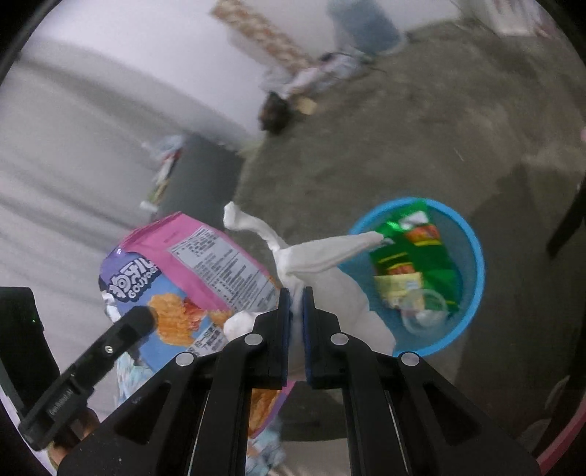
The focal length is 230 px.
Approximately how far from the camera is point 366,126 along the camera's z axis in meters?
0.726

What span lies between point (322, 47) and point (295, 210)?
1.033 m

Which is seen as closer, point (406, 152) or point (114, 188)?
point (406, 152)

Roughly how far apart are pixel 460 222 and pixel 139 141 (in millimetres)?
1600

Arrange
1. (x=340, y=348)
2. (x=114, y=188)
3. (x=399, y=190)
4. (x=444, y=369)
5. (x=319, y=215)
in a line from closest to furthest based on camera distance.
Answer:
(x=340, y=348), (x=444, y=369), (x=399, y=190), (x=319, y=215), (x=114, y=188)

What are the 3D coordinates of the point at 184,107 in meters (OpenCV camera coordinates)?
(-0.671, -0.779, 1.036)

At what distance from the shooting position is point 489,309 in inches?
13.38

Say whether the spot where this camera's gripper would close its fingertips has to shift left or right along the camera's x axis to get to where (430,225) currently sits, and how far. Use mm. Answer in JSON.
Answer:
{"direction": "right", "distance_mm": 197}

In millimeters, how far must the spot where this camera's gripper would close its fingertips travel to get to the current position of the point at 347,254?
40

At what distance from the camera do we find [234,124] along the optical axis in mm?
1152

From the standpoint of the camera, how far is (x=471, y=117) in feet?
1.487

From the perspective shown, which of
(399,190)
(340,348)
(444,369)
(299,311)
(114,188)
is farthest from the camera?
(114,188)

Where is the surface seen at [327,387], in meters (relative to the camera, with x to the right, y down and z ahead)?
(0.010, 0.050, 0.066)

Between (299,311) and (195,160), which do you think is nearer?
(299,311)

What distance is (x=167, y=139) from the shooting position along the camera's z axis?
1.163 metres

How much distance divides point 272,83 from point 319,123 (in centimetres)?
54.6

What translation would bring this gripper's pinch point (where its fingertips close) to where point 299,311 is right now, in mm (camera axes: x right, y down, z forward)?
(-1, -2, -21)

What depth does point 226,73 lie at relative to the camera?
1.050 m

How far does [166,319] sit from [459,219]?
0.346 metres

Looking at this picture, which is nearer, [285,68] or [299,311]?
[299,311]

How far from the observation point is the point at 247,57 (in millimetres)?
1120

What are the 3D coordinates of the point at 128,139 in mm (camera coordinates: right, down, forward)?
(-1066, -636, 1017)

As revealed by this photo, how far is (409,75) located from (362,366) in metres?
0.996

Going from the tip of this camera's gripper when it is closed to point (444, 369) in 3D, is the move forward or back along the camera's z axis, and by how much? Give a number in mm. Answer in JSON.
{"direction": "forward", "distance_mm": 240}

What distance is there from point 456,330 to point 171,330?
31.0 centimetres

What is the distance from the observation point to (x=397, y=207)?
359 mm

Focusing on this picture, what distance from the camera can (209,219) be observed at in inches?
45.43
